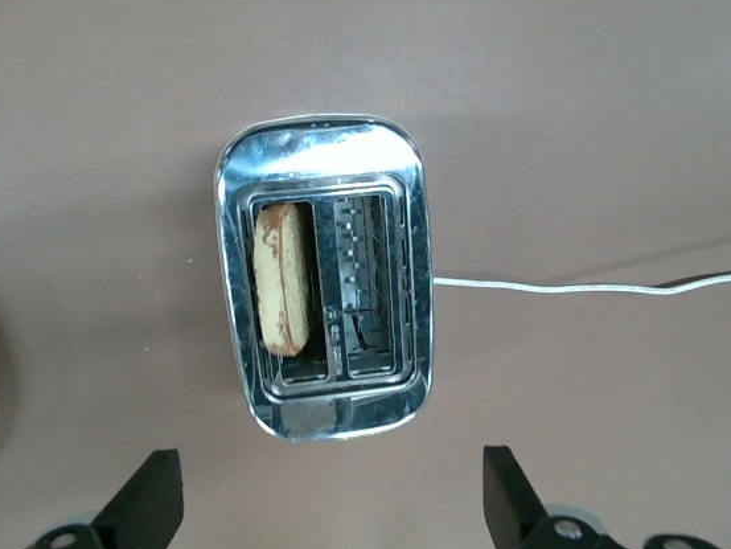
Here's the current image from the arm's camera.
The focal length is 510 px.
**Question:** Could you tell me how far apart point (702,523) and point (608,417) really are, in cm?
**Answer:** 24.4 centimeters

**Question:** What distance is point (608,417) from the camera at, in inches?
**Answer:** 25.6 inches

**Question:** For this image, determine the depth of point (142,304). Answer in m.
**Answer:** 0.540 meters

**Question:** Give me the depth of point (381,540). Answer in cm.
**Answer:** 65.5 centimeters

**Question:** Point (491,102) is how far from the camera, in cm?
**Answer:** 53.2 centimeters

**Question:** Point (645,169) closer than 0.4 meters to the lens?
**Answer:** No

